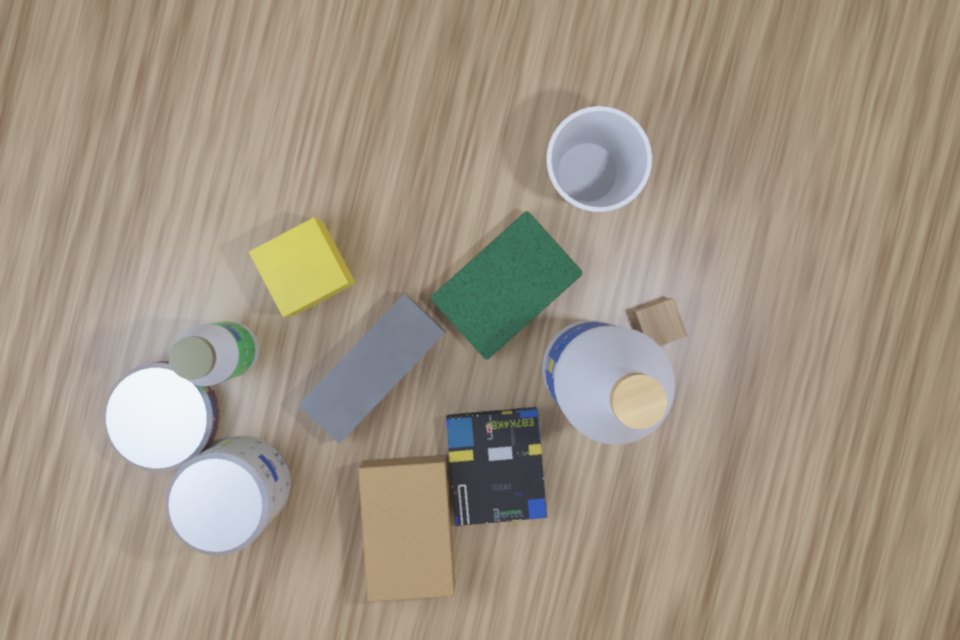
Operator: Calculate the distance from the sponge seen at (506,285) to the cup seen at (599,159). Tell me briefly.
Robot: I'd say 12.7 cm.
Operator: Estimate how far from the lens the bottle seen at (214,352) is. Tell me briefly.
Robot: Estimated at 84.4 cm.
Operator: Tell me the distance between the block seen at (302,267) and the bottle seen at (214,352). Tell me briefly.
Robot: It's about 10.6 cm.
Operator: So how far away from us is the sponge seen at (506,285) in this picture? Tell me briefly.
Robot: About 94.3 cm from the camera.
Operator: Give me the depth of the spot at (101,547). Tell me briefly.
Robot: Close to 97.4 cm.
